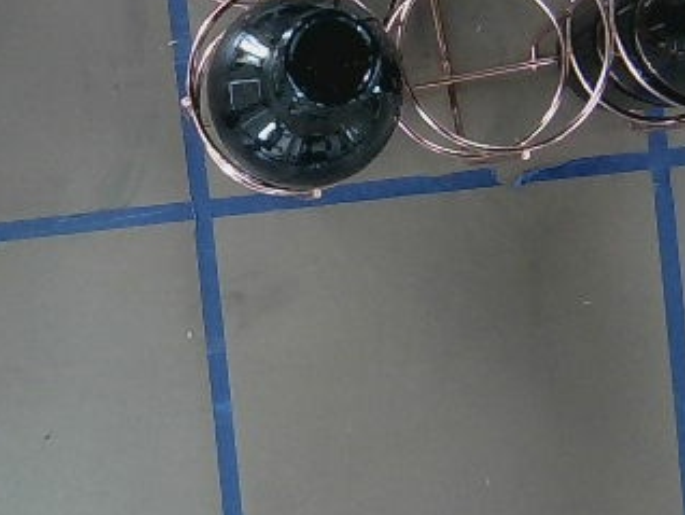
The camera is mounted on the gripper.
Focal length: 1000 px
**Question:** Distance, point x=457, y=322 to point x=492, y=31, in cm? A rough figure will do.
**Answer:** Roughly 15cm in a straight line.

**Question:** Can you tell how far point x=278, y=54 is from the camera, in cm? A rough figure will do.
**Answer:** Approximately 27cm.

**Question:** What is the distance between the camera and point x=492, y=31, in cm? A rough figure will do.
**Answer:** About 52cm from the camera.

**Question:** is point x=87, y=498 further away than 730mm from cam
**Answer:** no

